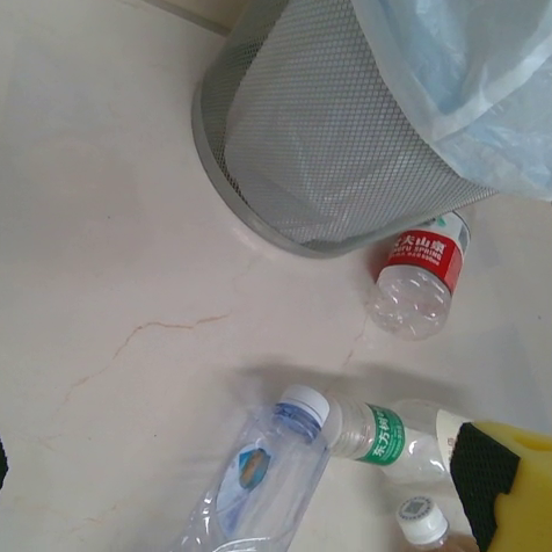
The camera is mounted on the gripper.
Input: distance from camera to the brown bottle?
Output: ~307 millimeters
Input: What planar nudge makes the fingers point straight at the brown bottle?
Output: right 138 millimeters; down 214 millimeters
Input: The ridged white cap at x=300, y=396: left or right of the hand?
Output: right
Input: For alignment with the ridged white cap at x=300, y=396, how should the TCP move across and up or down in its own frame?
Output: right 51 millimeters; down 126 millimeters
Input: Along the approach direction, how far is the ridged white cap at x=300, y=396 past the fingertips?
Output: ~164 millimeters
